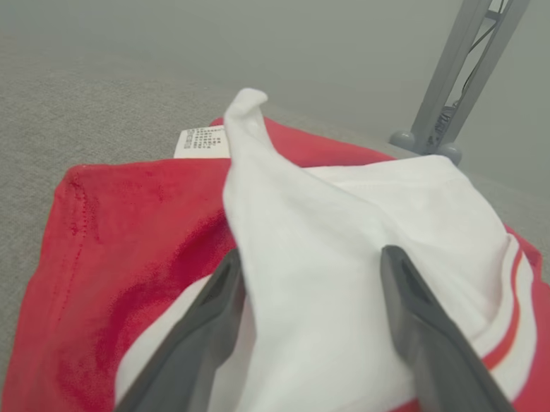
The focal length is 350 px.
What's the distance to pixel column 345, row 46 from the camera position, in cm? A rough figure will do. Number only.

48

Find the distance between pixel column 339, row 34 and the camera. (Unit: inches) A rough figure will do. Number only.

19

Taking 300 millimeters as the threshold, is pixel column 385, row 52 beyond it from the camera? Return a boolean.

true

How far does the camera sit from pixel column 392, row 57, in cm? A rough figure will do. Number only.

47

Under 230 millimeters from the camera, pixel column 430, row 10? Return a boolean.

false

